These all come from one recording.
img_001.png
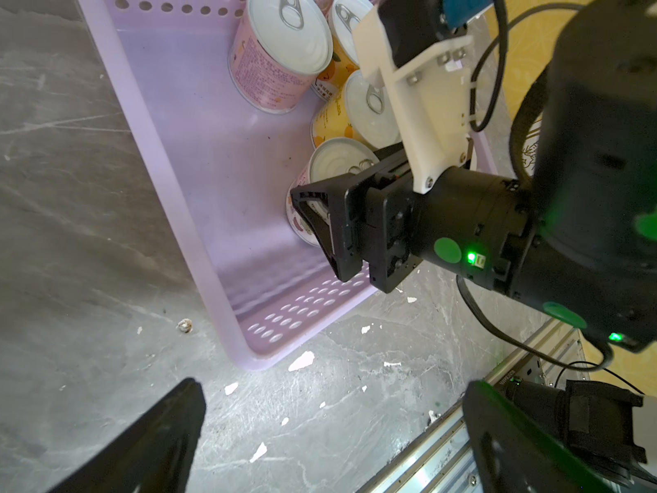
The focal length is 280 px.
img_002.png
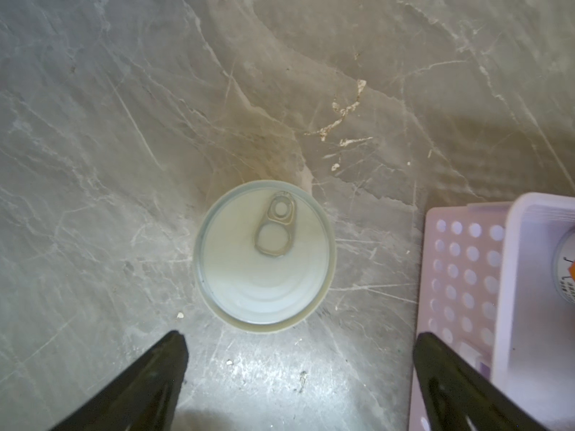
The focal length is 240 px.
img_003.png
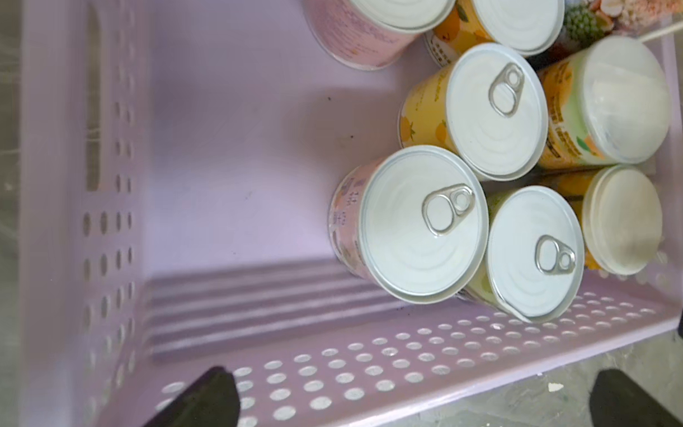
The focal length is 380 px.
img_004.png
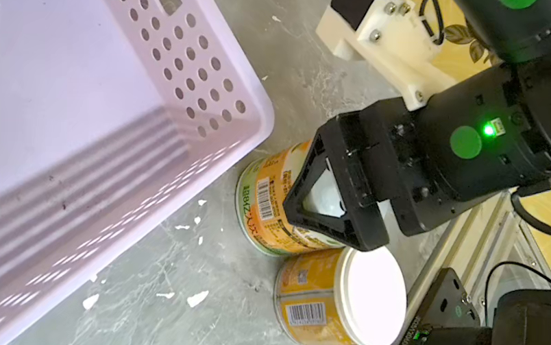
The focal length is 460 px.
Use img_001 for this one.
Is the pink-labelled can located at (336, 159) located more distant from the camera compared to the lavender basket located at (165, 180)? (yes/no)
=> yes
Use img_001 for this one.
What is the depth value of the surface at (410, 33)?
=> 12.6 cm
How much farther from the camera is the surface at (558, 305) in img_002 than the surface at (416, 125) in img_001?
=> 9.8 cm
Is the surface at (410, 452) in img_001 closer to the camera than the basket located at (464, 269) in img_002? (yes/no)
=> no
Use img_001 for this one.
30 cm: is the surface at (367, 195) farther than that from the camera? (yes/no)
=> no
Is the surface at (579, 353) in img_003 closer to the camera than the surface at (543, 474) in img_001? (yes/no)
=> no
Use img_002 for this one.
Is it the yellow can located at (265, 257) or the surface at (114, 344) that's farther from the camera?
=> the surface at (114, 344)
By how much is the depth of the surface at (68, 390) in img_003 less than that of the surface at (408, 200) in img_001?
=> 2.5 cm
